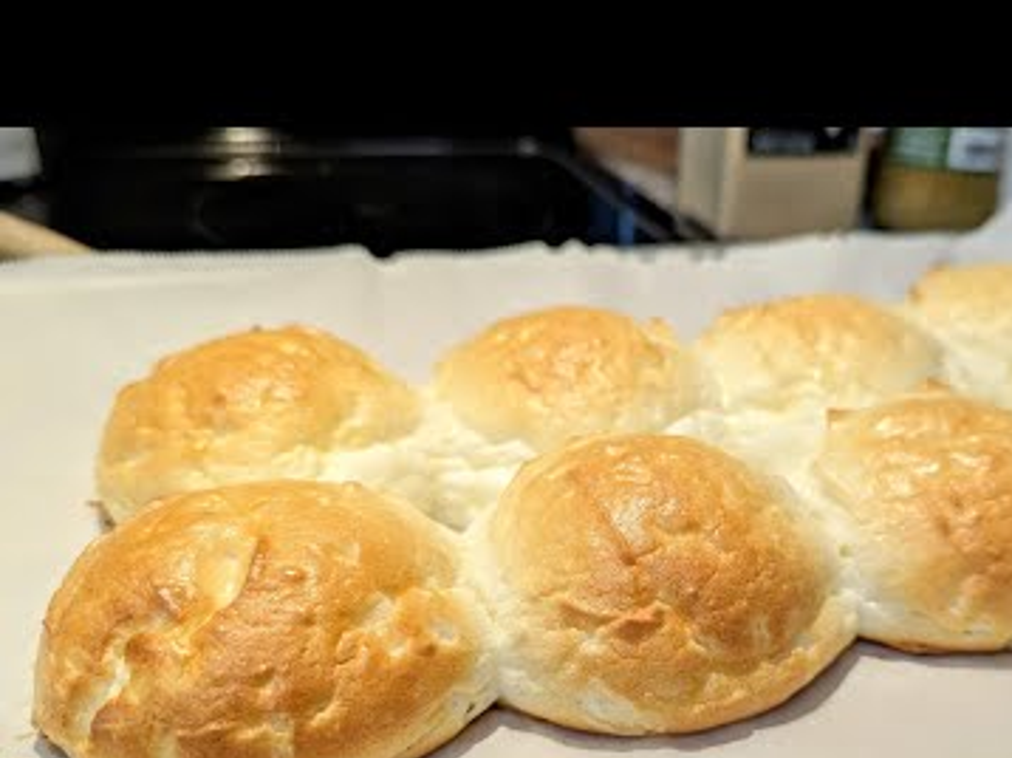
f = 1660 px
Q1. Compute the norm of the vector from the cluster of bread rolls near (x=634, y=524) to the baked bread roll near (x=261, y=646). Measure in metres. A rough figure will do. Digits only.
A1. 0.09

